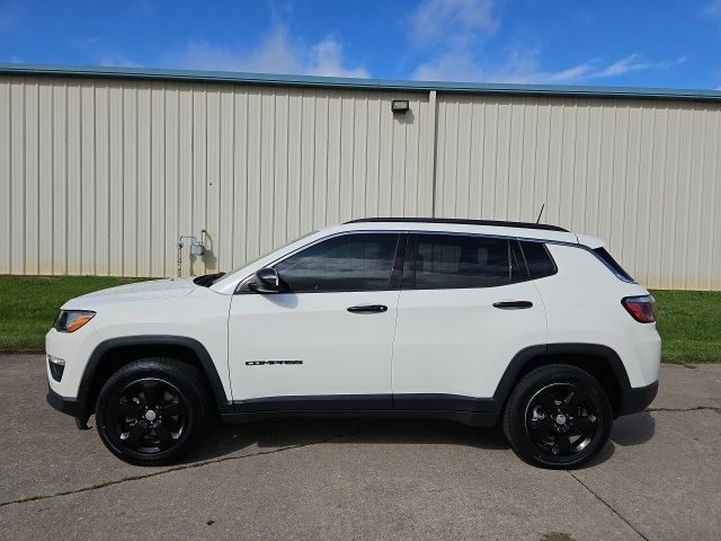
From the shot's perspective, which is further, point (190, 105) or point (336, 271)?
point (190, 105)

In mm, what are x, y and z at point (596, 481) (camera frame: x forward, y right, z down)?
(3959, 1631, 1459)

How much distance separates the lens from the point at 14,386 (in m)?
5.86

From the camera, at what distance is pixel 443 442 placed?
461 cm

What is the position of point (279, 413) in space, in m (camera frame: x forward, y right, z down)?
(4.09, -0.58, 1.02)

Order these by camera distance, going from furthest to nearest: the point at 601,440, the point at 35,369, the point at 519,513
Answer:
1. the point at 35,369
2. the point at 601,440
3. the point at 519,513

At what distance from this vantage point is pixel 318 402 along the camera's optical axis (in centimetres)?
408

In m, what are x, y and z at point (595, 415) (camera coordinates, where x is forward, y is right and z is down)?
(4.14, 1.70, 1.05)

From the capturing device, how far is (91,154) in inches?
478

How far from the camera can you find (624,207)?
12711 mm

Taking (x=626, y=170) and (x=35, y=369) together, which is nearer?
(x=35, y=369)

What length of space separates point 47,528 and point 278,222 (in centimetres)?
960

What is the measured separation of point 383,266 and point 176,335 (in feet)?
5.06

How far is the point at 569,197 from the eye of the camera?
1267 cm

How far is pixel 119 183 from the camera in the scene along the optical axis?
12.2 meters

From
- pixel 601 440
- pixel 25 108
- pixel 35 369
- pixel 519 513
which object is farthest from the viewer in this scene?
pixel 25 108

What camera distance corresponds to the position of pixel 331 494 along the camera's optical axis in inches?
144

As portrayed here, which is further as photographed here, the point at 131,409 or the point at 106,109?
the point at 106,109

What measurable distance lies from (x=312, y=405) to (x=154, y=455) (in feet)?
3.79

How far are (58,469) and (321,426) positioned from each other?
78.9 inches

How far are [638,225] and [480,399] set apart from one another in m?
10.3

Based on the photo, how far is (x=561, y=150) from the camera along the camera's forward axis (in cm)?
1257

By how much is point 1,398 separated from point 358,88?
30.0 ft
